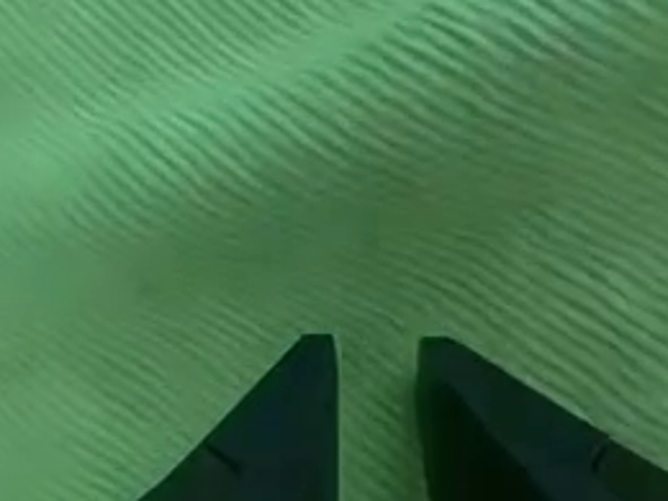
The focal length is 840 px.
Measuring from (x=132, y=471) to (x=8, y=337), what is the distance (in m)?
0.029

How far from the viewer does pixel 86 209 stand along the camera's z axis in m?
0.126

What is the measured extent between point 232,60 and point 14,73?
0.038 metres

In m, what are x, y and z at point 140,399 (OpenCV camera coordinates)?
(-0.029, 0.022, 0.125)

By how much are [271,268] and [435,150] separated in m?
0.029

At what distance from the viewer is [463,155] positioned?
0.378 ft

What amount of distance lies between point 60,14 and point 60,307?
0.047m

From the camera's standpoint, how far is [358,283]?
12.0 cm

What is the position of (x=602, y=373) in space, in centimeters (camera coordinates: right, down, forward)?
(3.5, 1.6, 11.1)

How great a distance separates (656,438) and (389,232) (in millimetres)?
44

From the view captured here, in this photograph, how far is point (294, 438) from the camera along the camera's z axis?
75mm

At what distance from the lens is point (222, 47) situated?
0.127 metres

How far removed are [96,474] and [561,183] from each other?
0.080 m

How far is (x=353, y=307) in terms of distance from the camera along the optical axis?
120mm

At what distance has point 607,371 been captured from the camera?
0.111 meters

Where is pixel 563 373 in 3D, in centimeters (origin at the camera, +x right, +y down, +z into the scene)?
(3.0, 1.6, 11.2)

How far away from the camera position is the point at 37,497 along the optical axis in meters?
0.127

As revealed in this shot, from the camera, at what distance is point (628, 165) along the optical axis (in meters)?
0.114
